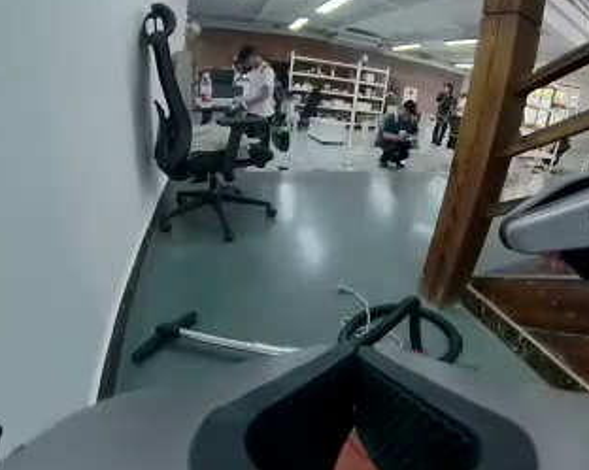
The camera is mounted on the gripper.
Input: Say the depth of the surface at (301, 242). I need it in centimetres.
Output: 159.8
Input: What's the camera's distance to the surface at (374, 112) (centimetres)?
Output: 505.1
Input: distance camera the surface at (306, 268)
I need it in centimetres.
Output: 137.4
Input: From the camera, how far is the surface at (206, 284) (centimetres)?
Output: 122.9
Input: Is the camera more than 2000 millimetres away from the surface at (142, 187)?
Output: No.
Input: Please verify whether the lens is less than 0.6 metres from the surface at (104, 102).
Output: No.
